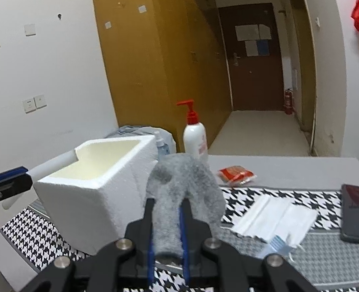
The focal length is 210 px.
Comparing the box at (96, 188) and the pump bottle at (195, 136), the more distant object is the pump bottle.
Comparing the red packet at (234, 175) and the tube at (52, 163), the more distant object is the red packet.
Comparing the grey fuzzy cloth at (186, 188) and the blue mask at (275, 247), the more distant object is the blue mask.
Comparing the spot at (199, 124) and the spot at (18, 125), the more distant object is the spot at (18, 125).
